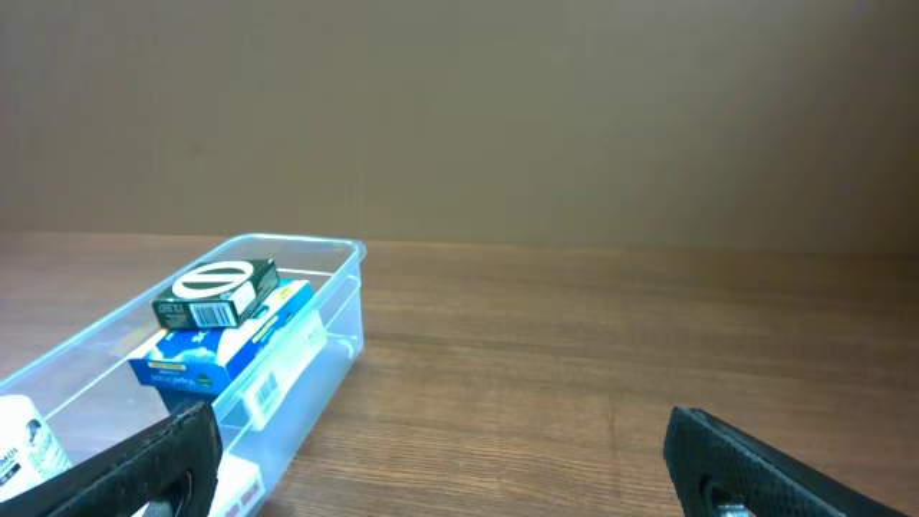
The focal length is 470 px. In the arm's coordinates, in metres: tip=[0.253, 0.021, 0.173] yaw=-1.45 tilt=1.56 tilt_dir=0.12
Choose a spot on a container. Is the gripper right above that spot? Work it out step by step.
Container: at (78, 382)
Where the gripper would land: below the picture
Gap right in the picture ≈ -0.235 m
Gap up in the picture ≈ 0.151 m
Picture right, in the arm's axes = (cos(yaw), sin(yaw)) = (cos(-1.45), sin(-1.45)) = (0.121, -0.993)
Picture up, in the arm's axes = (-sin(yaw), cos(yaw)) = (0.993, 0.121)
Move = gap right · picture right + gap up · picture up = -0.235 · (0.121, -0.993) + 0.151 · (0.993, 0.121) = (0.122, 0.252) m
Target = tip + move = (0.253, 0.021) + (0.122, 0.252) = (0.375, 0.273) m
Distance to move = √(0.122² + 0.252²) = 0.280 m
Lined up (within 0.02 m)? 0.280 ≥ 0.02, so no
